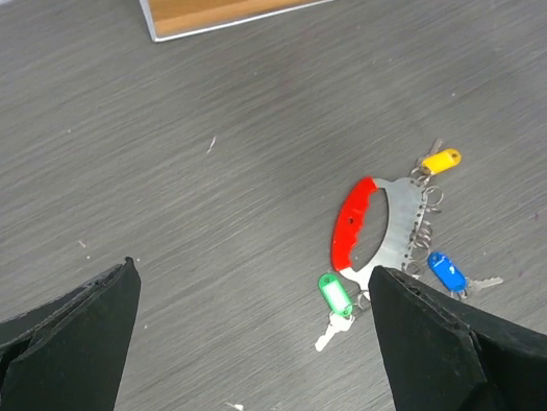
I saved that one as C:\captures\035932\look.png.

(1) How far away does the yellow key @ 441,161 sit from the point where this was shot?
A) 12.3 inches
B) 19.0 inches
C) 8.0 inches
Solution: B
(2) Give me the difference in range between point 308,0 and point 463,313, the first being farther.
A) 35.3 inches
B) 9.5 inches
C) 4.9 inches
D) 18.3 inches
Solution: D
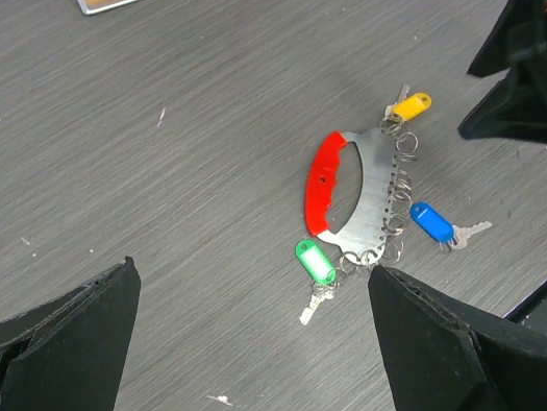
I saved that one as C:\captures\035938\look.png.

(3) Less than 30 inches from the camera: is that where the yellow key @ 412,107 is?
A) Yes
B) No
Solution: A
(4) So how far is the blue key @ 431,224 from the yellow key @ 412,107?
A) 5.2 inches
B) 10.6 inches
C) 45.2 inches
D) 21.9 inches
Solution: A
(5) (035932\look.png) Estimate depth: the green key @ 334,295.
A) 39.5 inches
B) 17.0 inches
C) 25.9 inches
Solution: B
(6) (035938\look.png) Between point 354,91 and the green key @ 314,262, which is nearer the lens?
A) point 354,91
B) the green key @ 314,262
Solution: B
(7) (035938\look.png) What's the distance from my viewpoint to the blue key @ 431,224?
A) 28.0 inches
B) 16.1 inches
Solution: B
